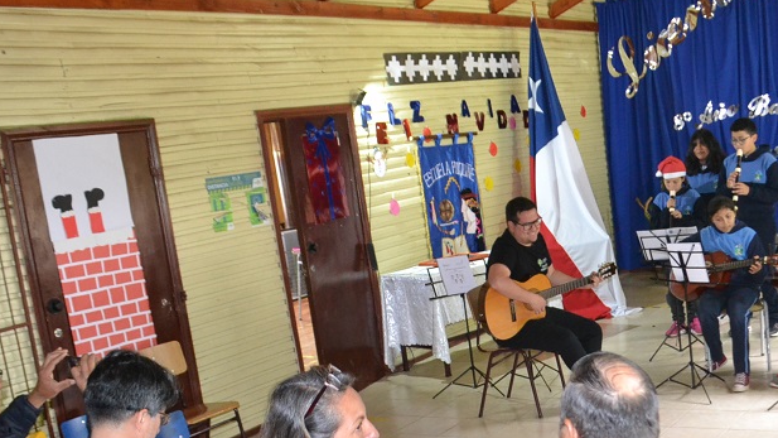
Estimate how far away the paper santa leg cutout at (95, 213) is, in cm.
583.6
